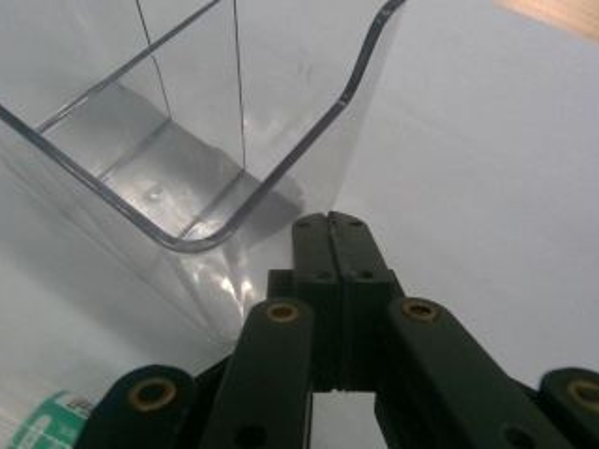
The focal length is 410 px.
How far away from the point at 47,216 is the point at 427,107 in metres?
0.170

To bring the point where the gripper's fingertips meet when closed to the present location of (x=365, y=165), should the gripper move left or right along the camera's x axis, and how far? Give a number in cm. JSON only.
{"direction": "right", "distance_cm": 2.2}

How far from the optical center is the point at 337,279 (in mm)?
81

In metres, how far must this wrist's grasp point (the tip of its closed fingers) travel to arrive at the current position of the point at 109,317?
0.080

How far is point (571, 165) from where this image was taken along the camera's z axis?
184 millimetres

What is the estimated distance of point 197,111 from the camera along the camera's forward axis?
181 mm

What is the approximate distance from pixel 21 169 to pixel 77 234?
33mm

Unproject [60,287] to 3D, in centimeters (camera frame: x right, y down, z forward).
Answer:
(-8.5, 2.2, 14.1)

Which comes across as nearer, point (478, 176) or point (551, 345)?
point (551, 345)

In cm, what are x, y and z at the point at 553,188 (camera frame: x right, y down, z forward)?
(11.0, -1.6, 17.8)

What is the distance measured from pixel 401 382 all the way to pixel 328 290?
21 millimetres

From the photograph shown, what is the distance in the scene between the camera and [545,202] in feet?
0.572

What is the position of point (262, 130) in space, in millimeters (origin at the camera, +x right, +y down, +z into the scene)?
(-16, -42, 179)

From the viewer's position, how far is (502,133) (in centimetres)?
18.9

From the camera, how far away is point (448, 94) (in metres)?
0.197

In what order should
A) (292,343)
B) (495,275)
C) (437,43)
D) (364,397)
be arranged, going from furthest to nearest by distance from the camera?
1. (437,43)
2. (495,275)
3. (364,397)
4. (292,343)

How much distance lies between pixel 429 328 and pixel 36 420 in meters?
0.101

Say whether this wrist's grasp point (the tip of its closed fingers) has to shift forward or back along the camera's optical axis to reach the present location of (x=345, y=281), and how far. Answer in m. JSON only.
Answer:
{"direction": "back", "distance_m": 0.033}

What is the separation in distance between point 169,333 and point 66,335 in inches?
1.37

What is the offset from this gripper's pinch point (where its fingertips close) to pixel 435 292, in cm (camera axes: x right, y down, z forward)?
(4.5, 1.7, 4.0)

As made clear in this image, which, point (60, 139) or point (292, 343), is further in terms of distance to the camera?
point (60, 139)

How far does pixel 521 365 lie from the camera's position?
14.4 cm

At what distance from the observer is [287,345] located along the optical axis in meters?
0.063

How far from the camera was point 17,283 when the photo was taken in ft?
0.460

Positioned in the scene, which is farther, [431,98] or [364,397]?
[431,98]

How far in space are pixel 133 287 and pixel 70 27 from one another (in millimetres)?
136

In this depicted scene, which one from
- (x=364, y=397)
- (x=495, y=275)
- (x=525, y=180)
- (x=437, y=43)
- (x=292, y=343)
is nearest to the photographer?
(x=292, y=343)
